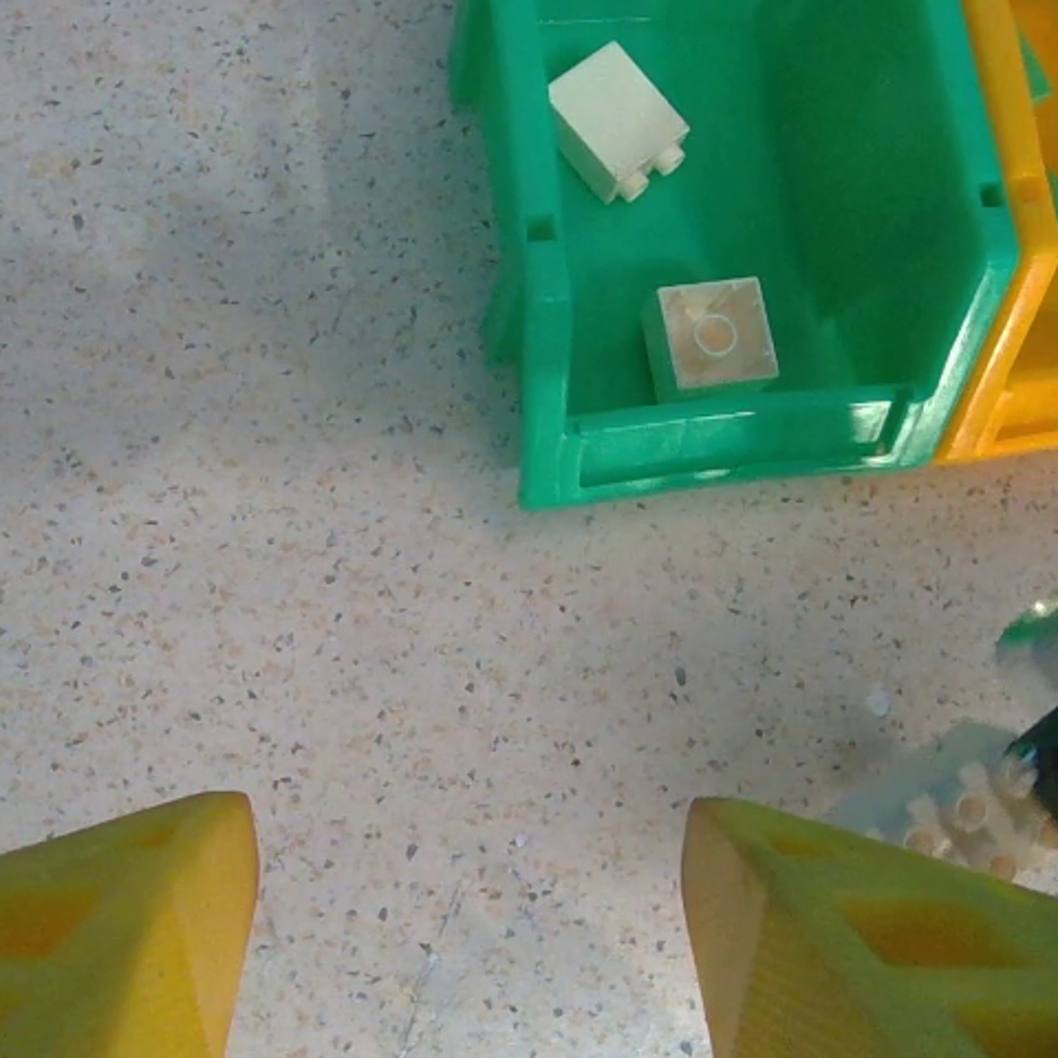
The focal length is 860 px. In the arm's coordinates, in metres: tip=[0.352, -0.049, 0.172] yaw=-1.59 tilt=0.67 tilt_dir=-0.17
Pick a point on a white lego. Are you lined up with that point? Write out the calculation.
White lego: pixel (620, 131)
Going straight down, the gripper lands at: (404, 750)
Gap right in the picture ~ 0.063 m
Gap up in the picture ~ 0.190 m
Picture right, in the arm's axes = (cos(yaw), sin(yaw)) = (cos(-1.59), sin(-1.59)) = (-0.019, -1.000)
Picture up, in the arm's axes = (-sin(yaw), cos(yaw)) = (1.000, -0.019)
Move = gap right * picture right + gap up * picture up = 0.063 * (-0.019, -1.000) + 0.190 * (1.000, -0.019) = (0.189, -0.067) m
Goal = tip + move = (0.352, -0.049) + (0.189, -0.067) = (0.541, -0.116) m
Distance to move = sqrt(0.189**2 + (-0.067)**2) = 0.201 m
Lined up (within 0.02 m)? 0.201 >= 0.02, so no
